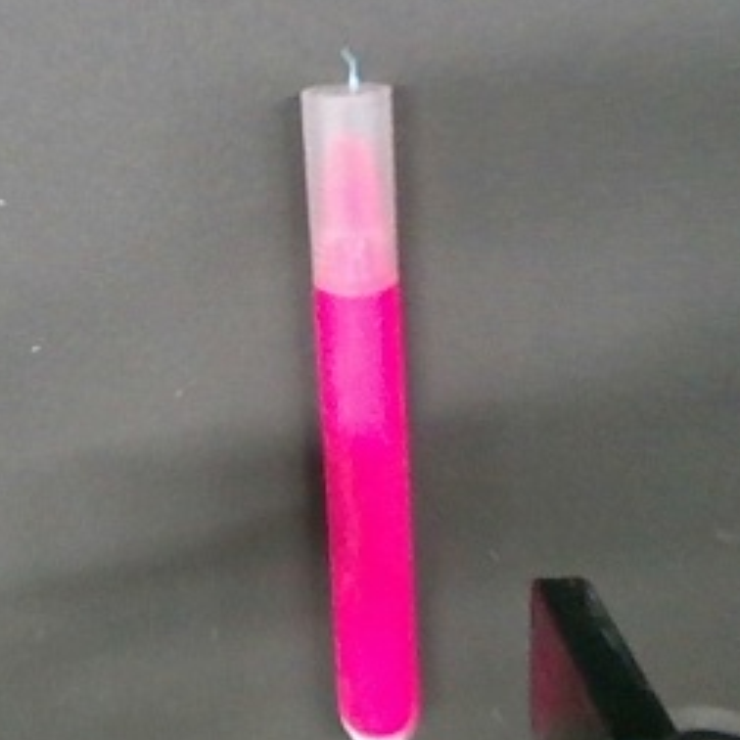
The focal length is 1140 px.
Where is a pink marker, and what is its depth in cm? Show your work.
Pixel: (342, 118)
Opposite edges: (320, 407), (402, 403)
Apparent span = √((402 − 320)² + (407 − 403)²) = 82 px
True span ≈ 1.5 cm
Depth = focal length × true span ÷ apparent span = 1140 × 1.5 ÷ 82 = 20.9 cm
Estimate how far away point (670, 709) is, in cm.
24.0
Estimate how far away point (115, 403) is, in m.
0.223
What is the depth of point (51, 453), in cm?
22.6
